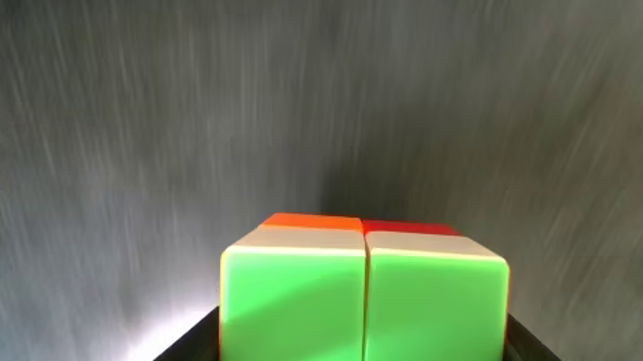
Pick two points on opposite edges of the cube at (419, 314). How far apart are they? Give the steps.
True span ≈ 2.6 cm
Opposite edges: (367, 312), (506, 319)
Apparent span = sqrt((506 - 367)^2 + (319 - 312)^2) = 139 px
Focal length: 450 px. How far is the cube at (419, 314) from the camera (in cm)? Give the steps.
Distance from the camera = focal length * true span / apparent span = 450 * 2.6 / 139 = 8.4 cm
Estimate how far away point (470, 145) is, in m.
0.16
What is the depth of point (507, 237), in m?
0.16
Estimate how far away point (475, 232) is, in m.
0.16
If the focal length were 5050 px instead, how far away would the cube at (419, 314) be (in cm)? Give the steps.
Distance from the camera = focal length * true span / apparent span = 5050 * 2.6 / 139 = 94.5 cm
